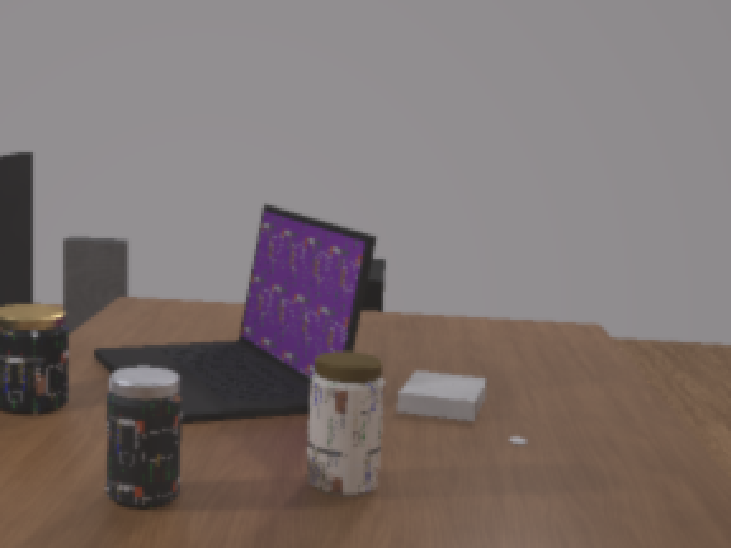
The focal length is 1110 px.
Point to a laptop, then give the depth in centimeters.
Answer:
(277, 326), 145.8 centimeters

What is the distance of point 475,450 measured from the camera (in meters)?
1.187

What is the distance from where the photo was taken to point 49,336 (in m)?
1.192

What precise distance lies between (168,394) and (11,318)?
0.323 meters

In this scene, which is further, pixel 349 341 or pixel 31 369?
pixel 349 341

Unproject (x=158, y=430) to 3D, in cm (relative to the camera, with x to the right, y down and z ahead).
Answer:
(-17.8, 13.6, 94.3)

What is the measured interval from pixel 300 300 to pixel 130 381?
0.487 m

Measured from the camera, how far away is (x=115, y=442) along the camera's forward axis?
946mm

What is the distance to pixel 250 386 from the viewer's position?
4.354 feet

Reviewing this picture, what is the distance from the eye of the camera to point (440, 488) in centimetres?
106.6

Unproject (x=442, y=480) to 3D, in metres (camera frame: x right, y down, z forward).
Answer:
(0.074, 0.201, 1.087)

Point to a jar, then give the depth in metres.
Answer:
(29, 358), 1.184 metres

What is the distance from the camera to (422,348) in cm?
163.7

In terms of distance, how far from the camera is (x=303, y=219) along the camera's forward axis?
143.5cm

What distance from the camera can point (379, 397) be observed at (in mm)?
1020

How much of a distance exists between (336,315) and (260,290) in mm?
236

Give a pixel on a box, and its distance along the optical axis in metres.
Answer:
(442, 397), 1.295 metres

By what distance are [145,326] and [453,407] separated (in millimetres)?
589
